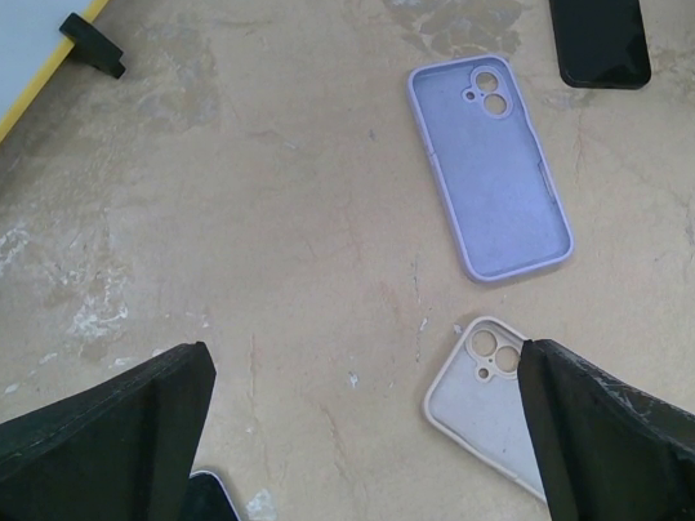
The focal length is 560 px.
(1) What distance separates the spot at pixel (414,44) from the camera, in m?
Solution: 0.380 m
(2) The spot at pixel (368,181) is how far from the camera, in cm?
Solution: 35.4 cm
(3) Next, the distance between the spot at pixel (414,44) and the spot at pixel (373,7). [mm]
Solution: 39 mm
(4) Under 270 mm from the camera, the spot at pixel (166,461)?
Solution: yes
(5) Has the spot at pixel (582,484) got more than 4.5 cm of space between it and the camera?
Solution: yes
